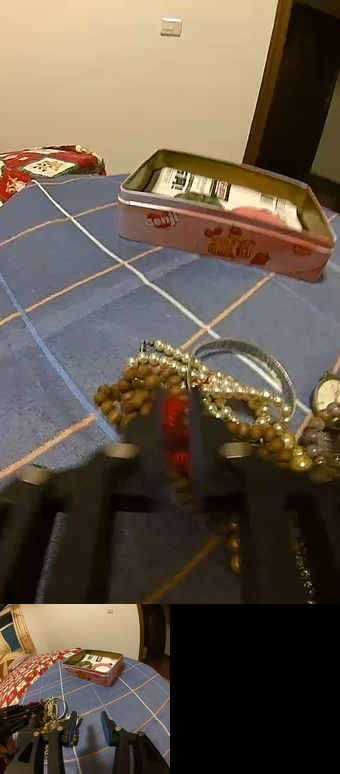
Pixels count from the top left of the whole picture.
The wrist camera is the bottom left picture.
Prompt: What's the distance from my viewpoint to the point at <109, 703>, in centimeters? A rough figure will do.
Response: It's about 18 cm away.

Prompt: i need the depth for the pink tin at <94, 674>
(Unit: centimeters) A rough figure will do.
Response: Maybe 22 cm.

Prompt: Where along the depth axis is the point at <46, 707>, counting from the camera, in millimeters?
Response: 198 mm from the camera.

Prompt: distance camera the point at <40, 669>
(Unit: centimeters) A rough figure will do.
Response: The point at <40, 669> sits about 44 cm away.

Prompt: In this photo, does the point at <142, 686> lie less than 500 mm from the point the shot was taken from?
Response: yes

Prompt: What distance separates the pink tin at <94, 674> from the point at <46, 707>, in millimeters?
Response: Approximately 162 mm.

